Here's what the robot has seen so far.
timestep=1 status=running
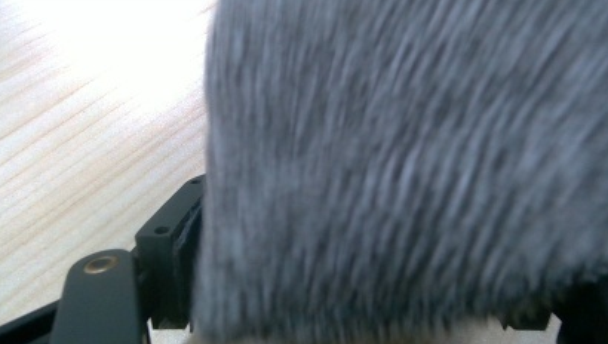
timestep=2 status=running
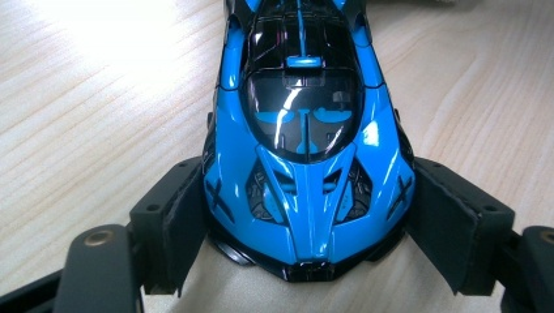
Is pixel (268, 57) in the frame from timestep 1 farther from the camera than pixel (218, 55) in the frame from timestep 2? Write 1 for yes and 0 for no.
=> 0
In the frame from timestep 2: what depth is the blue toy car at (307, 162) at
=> Roughly 8.0 cm.
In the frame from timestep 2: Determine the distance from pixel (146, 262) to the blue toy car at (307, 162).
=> Roughly 4.7 cm.
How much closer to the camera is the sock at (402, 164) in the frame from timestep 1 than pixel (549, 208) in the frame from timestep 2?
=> 4.7 cm.
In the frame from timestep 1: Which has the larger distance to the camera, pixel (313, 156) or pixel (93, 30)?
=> Pixel (93, 30).
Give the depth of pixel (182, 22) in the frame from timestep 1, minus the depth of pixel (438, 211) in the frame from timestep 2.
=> 8.8 cm.
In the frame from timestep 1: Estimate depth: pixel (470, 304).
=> Roughly 6.0 cm.
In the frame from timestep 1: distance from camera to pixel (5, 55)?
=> Roughly 14.6 cm.
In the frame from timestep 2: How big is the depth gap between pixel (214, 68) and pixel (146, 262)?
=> Roughly 8.0 cm.
